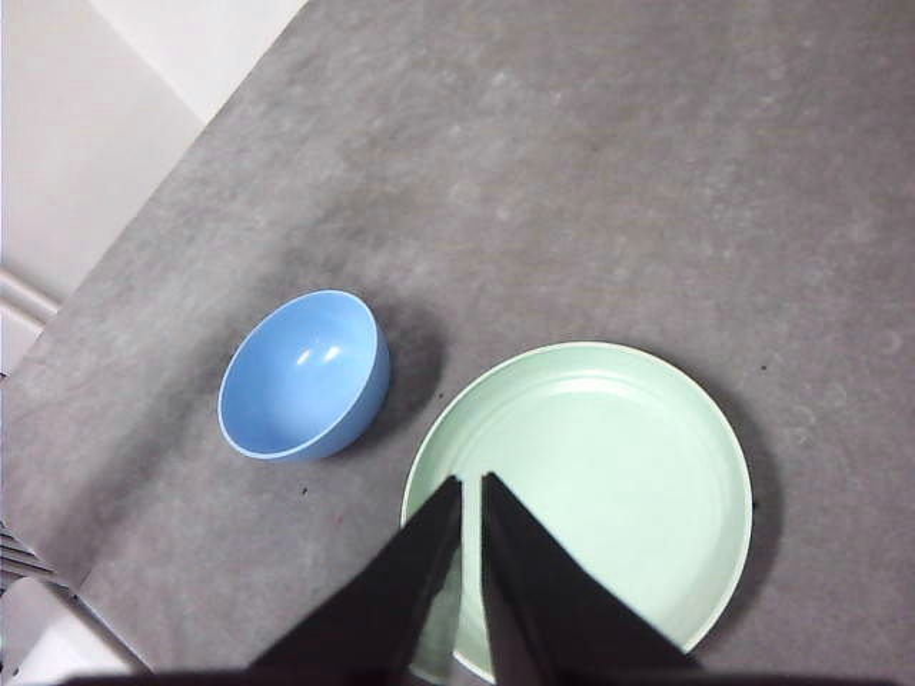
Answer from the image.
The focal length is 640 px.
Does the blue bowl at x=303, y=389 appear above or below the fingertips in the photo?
Above
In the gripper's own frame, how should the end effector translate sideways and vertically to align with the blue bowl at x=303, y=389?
Left by 0.130 m, then down by 0.148 m
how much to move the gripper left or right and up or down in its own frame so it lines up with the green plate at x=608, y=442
Right by 0.084 m, then down by 0.125 m
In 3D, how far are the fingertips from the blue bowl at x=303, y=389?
0.407 m
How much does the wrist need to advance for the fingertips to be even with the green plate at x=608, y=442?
0.236 m
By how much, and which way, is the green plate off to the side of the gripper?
Right by 0.084 m
